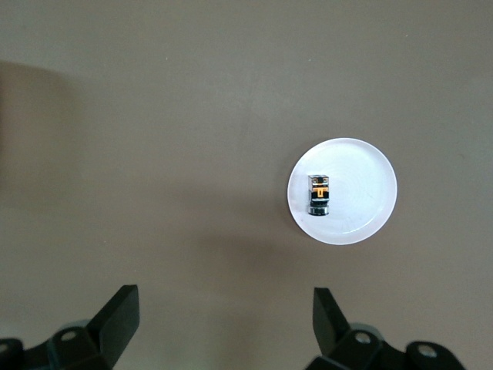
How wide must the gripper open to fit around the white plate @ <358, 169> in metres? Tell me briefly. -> I'd say 0.188 meters.
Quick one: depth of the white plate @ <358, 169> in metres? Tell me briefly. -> Its depth is about 0.515 meters.
